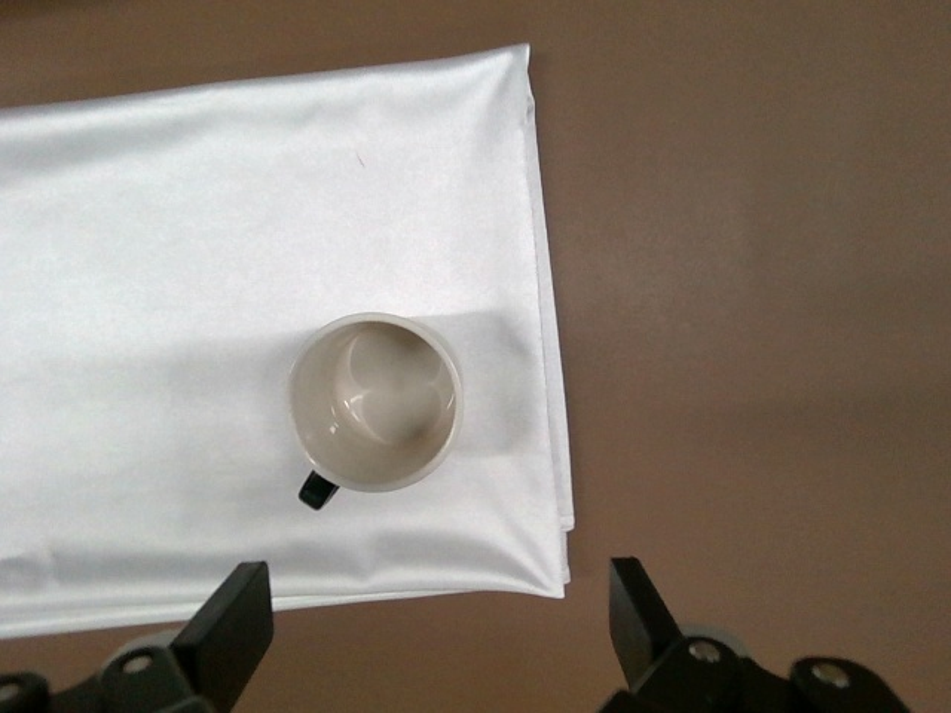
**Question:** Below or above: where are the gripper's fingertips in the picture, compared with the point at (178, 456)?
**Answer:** Below

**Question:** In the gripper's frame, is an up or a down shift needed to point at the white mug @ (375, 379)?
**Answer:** Up

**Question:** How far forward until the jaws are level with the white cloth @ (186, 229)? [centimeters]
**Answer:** 23.0 cm

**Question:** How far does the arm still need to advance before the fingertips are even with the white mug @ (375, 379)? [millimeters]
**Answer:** 223 mm

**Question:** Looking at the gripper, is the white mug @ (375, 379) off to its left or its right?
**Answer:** Left

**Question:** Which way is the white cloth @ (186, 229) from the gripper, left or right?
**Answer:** Left

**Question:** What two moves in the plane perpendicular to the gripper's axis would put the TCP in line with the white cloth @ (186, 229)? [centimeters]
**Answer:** Left: 18.0 cm, up: 12.0 cm

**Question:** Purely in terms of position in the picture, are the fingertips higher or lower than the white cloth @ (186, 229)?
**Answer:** Lower

